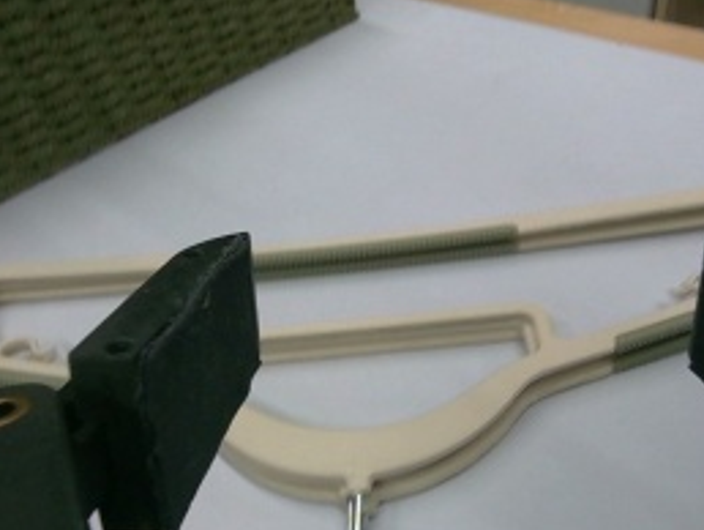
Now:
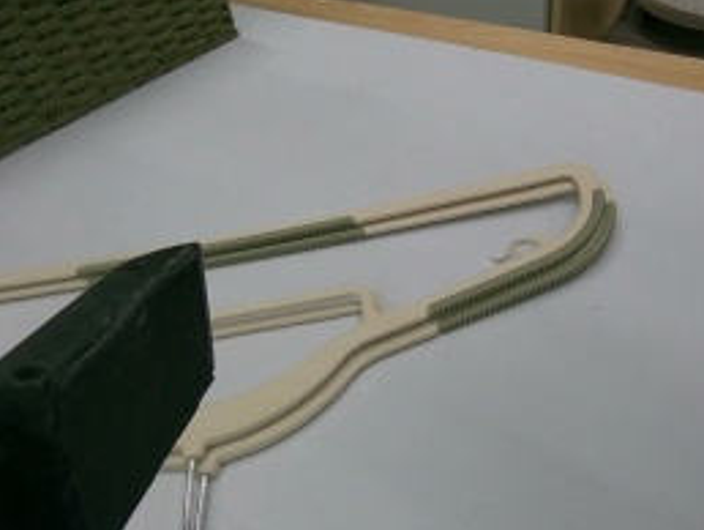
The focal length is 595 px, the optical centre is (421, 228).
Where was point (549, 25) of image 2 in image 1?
[654, 14]
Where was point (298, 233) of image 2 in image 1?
[445, 241]
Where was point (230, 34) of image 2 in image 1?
[350, 16]
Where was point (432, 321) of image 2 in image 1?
[613, 355]
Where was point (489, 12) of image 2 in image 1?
out of view
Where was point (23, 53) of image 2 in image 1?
[156, 30]
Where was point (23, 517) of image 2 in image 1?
on the gripper
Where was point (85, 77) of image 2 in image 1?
[212, 57]
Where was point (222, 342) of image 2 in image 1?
[366, 359]
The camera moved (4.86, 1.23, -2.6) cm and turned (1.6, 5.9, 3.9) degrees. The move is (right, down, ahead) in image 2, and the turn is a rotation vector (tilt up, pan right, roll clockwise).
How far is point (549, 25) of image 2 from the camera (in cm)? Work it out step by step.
Match in image 1: (654, 14)
Lens distortion: small
Without the rotation = (654, 14) rotated by (-1.6, -5.9, -3.9) degrees = (570, 27)
Shift in x = 570 - 549 = 21 px
Pixels from centre = 570 - 421 = 149 px
Depth = (focal length * move right - pixels from centre * move ahead) / shift = (595 * 4.86 - 149 * (-2.6)) / 21 = (2891.7 - (-387.4)) / 21 = 3279.1 / 21 = 156.1 cm
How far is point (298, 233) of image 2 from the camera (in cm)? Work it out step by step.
Match in image 1: (445, 241)
Lens distortion: small
Without the rotation = (445, 241) rotated by (-1.6, -5.9, -3.9) degrees = (385, 258)
Shift in x = 385 - 298 = 87 px
Pixels from centre = 385 - 421 = -36 px
Depth = (focal length * move right - pixels from centre * move ahead) / shift = (595 * 4.86 - (-36) * (-2.6)) / 87 = (2891.7 - 93.6) / 87 = 2798.1 / 87 = 32.2 cm
